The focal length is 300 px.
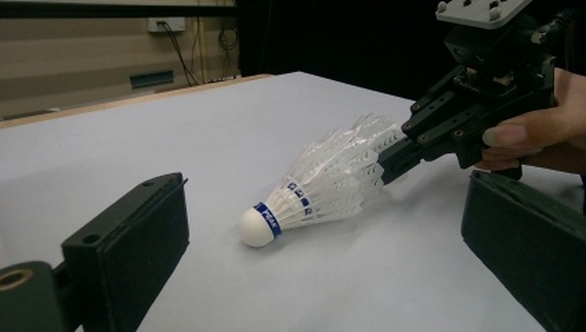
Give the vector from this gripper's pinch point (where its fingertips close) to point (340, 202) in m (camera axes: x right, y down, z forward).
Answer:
(0.025, 0.020, 0.105)

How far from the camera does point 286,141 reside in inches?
14.11

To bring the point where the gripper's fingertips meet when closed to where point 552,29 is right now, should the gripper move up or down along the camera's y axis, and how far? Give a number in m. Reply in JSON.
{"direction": "up", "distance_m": 0.089}

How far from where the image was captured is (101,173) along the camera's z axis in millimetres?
277

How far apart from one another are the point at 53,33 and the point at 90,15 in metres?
0.342

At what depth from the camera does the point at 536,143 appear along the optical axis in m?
0.196

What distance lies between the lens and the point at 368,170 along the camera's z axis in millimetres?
228

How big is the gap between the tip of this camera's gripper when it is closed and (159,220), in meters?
0.059

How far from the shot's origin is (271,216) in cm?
20.0

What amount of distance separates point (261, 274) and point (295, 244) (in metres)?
0.035

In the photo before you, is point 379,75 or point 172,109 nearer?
point 172,109

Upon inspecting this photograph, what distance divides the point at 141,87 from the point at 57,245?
144.5 cm

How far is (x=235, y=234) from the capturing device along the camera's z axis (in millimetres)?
218

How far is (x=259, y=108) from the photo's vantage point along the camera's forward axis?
45.3 centimetres

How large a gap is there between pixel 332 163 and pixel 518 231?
147 millimetres

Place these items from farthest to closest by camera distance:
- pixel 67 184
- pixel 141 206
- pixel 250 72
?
pixel 250 72
pixel 67 184
pixel 141 206

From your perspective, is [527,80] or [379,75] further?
[379,75]

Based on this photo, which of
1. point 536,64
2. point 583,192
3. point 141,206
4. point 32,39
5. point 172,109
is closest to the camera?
point 141,206

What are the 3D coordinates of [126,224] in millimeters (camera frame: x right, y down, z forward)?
(-35, 12, 62)

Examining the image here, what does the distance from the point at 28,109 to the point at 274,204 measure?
1428 millimetres

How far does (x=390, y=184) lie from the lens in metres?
0.286

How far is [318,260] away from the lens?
7.90 inches

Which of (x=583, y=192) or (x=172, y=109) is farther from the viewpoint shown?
(x=172, y=109)

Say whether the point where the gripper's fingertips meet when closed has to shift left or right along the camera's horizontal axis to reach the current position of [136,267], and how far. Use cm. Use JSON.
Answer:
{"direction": "left", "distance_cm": 4.4}

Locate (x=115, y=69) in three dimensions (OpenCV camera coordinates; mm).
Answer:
(-794, -429, 1335)

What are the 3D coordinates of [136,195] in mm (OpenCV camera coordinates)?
(-38, 7, 73)
